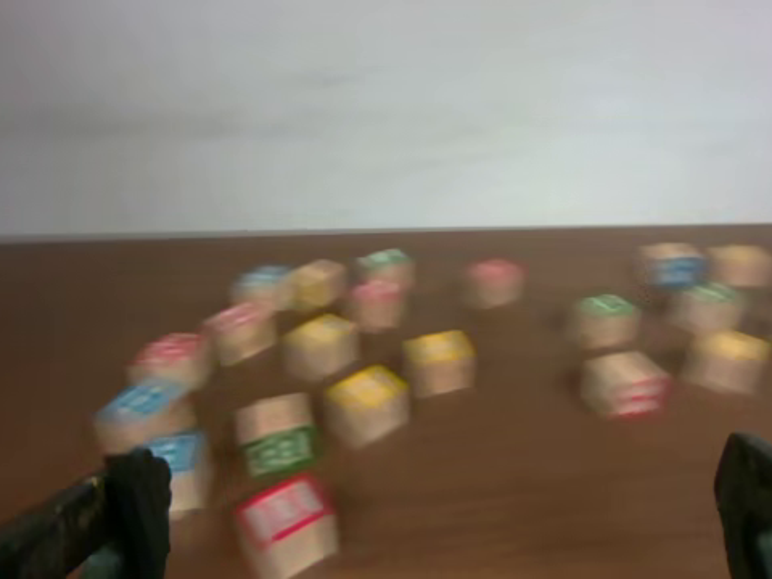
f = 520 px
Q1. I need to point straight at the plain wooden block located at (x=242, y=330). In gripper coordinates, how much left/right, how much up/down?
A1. Left by 140 mm, down by 130 mm.

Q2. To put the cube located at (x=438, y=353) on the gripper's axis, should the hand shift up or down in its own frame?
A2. Down.

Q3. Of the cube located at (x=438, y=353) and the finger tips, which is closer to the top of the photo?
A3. The cube located at (x=438, y=353).

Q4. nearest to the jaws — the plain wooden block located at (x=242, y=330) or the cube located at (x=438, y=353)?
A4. The cube.

